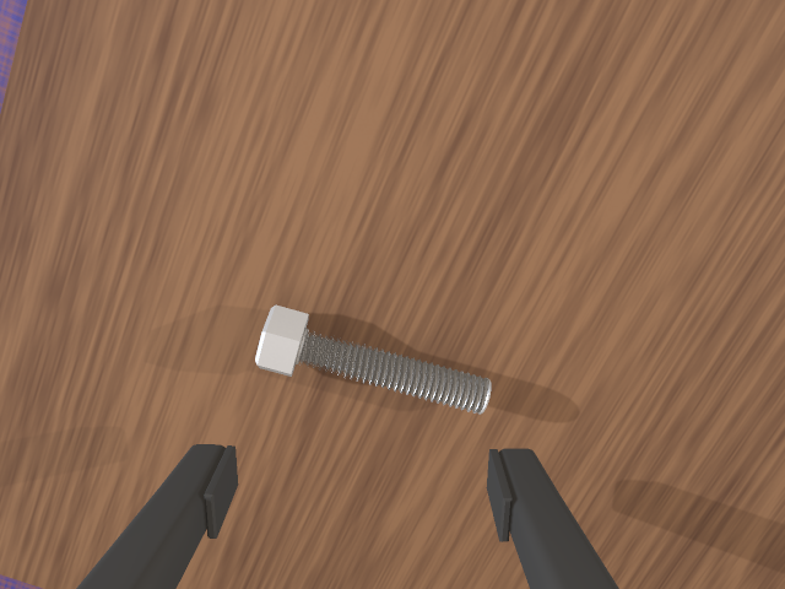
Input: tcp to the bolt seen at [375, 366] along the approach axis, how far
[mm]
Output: Approximately 43 millimetres.
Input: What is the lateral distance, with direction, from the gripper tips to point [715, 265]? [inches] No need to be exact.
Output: I'd say 4 inches right.
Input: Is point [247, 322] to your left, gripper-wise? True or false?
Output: True
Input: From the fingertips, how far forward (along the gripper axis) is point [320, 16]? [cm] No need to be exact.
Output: 6 centimetres ahead.
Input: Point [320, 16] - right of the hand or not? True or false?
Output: False
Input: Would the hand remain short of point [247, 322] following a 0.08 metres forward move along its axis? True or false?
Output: False
